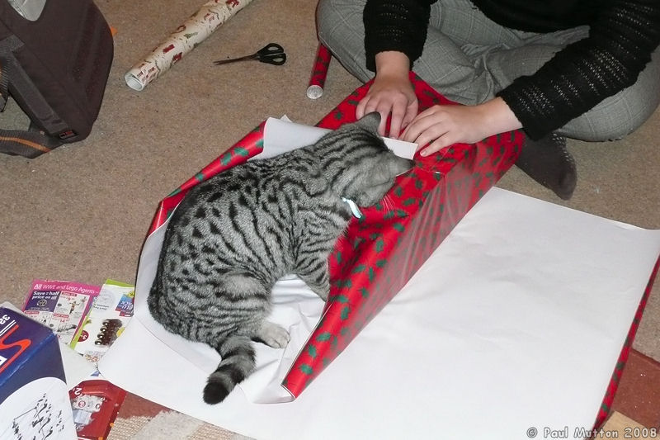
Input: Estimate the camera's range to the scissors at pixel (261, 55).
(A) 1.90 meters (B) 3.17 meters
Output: A
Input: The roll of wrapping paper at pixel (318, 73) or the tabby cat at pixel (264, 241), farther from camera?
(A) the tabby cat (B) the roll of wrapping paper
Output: B
